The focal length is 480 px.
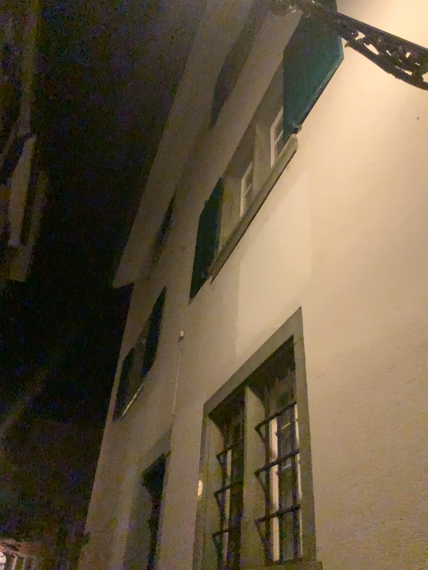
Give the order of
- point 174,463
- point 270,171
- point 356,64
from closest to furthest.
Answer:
point 356,64
point 270,171
point 174,463

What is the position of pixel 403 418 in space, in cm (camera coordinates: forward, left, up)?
(175, -70, -51)

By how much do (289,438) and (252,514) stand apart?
0.63 m

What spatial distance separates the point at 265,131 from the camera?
4977 millimetres

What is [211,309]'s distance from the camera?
4.81m

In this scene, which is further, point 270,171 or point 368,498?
point 270,171

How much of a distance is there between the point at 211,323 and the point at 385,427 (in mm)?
2947

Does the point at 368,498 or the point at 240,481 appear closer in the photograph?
the point at 368,498

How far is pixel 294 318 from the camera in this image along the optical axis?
293 cm

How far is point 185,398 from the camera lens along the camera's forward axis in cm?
486

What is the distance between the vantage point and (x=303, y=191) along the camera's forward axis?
327 cm

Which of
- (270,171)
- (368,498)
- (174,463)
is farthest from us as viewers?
(174,463)

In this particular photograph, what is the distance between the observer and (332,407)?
2260 mm

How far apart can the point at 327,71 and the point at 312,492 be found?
8.80 feet

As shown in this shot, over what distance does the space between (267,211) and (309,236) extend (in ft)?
3.17

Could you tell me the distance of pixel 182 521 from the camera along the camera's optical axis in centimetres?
400

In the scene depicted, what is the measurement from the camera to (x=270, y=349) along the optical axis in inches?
124

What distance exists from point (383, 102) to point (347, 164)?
1.24 feet

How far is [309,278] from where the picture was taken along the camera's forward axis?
2.84m

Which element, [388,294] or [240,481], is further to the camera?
[240,481]

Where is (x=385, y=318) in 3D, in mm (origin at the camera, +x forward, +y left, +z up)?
(2020, -731, -166)

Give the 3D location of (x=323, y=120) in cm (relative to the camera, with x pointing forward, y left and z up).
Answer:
(325, -75, 108)

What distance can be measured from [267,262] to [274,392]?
99 cm
